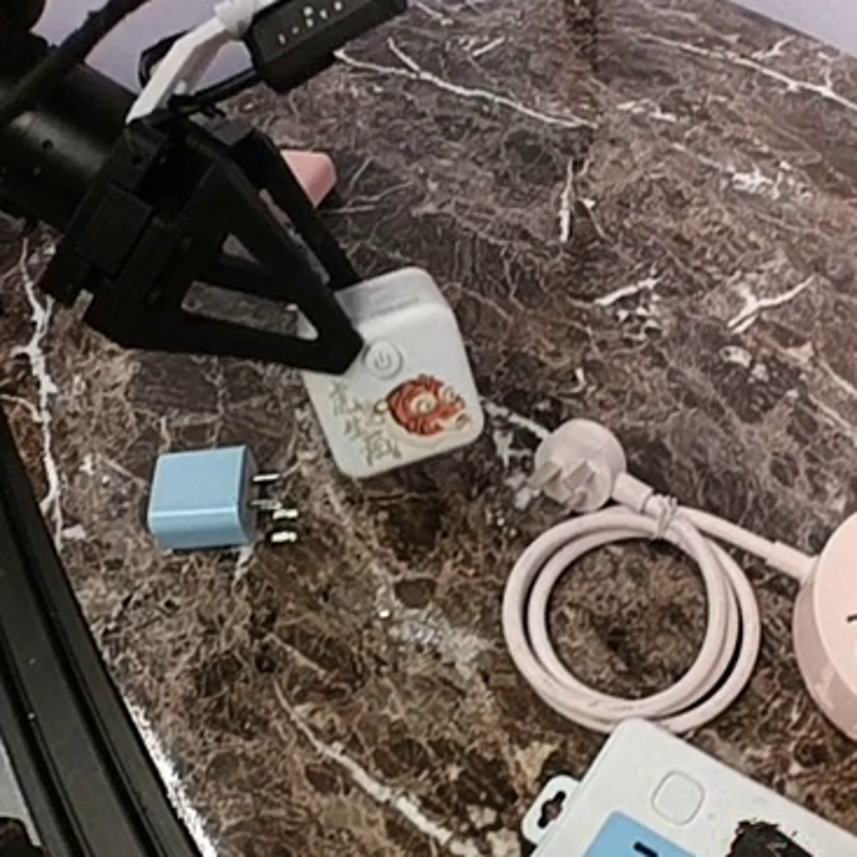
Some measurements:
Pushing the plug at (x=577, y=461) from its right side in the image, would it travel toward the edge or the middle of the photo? The middle.
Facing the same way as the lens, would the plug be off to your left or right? Right.
